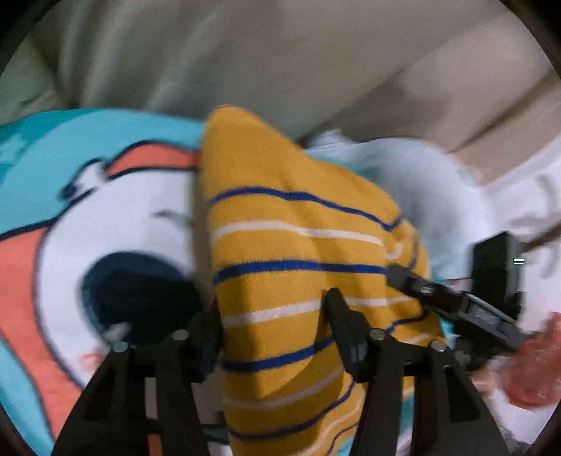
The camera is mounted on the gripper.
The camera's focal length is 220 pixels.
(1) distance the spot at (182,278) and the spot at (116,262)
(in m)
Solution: Around 0.060 meters
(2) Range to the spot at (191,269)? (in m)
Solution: Around 0.173 meters
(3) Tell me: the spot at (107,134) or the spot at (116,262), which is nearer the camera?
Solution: The spot at (116,262)
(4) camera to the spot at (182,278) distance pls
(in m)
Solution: Around 0.166 meters
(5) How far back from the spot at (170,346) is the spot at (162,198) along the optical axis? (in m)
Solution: Around 0.113 meters
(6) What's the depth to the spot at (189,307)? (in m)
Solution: Around 0.160 meters
